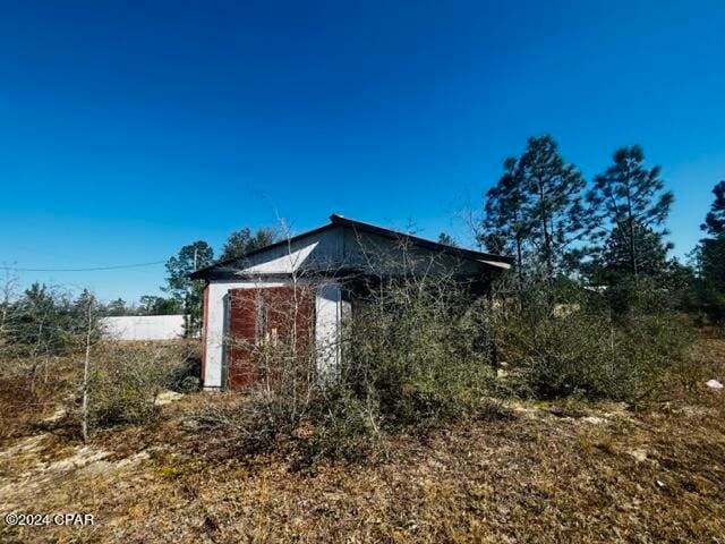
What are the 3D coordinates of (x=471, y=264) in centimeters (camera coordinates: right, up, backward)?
(242, 16, -734)

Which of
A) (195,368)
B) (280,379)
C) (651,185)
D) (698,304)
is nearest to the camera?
(280,379)

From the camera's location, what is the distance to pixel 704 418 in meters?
5.30

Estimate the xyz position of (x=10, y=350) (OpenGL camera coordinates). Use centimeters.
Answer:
(-804, -180, -759)

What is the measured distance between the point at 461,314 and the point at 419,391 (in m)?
1.95

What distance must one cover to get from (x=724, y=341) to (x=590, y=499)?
47.5 feet

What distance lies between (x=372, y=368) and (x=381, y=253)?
3.41m

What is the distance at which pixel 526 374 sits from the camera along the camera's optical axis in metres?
6.91

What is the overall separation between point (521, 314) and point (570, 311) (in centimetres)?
105

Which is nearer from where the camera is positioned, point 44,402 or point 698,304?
point 44,402

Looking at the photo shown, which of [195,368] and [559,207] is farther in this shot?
[559,207]

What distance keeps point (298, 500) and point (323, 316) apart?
457cm

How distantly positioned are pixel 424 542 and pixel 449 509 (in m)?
0.48

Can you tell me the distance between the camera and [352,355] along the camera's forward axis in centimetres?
492

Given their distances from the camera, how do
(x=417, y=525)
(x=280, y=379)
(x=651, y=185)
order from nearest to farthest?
(x=417, y=525)
(x=280, y=379)
(x=651, y=185)

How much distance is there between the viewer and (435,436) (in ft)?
14.8

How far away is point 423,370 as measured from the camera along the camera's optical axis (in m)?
4.80

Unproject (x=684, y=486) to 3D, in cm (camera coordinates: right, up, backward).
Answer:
(327, -218, -336)

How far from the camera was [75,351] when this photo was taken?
6.50 m

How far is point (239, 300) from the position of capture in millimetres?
7922

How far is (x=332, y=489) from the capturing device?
11.1 ft

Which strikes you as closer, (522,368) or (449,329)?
(449,329)

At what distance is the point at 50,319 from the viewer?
26.0 ft
